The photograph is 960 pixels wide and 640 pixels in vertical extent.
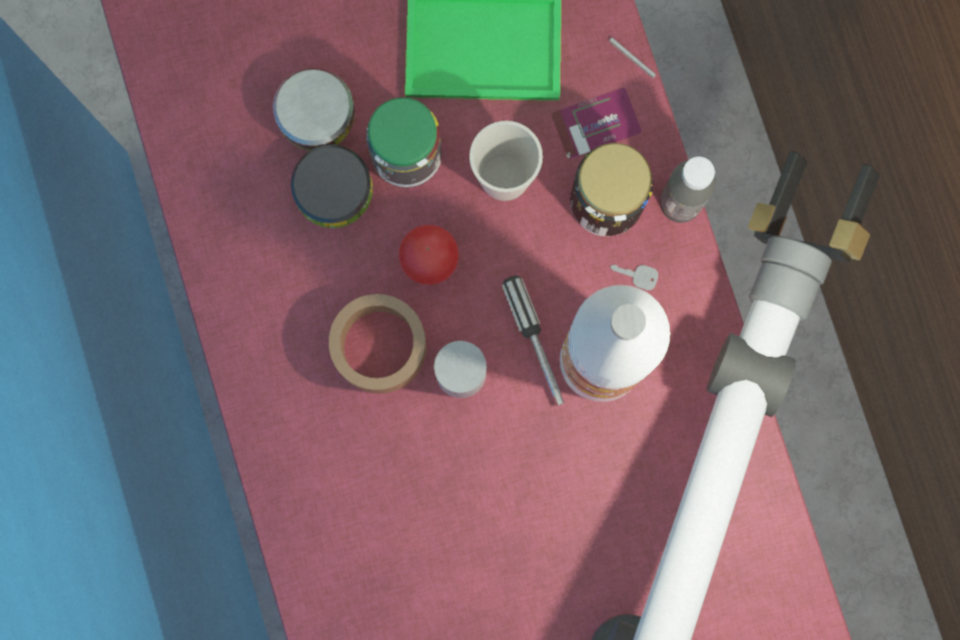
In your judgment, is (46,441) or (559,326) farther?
(559,326)

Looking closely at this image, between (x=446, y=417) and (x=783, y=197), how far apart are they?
0.416 metres

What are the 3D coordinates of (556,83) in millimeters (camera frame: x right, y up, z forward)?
(83, 255, 1669)

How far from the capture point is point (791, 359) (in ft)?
4.964

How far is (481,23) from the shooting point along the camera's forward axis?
168.7 cm

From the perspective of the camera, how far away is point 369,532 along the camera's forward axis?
161.7cm

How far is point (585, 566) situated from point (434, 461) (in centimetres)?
19.2

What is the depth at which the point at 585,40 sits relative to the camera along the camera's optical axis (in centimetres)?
168.8

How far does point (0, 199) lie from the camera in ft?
5.262

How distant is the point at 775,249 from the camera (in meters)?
1.520

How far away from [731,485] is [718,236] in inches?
44.95

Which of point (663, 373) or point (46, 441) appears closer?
point (46, 441)

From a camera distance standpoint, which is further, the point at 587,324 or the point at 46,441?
the point at 46,441

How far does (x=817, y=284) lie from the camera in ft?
4.989

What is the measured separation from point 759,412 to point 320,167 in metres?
0.524

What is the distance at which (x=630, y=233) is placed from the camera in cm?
165.9

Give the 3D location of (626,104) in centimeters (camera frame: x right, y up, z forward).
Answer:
(15.9, 23.4, 167.7)

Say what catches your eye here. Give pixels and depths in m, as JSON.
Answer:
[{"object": "bottle", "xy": [688, 190], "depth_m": 1.543}, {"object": "cup", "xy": [505, 159], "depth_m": 1.666}]
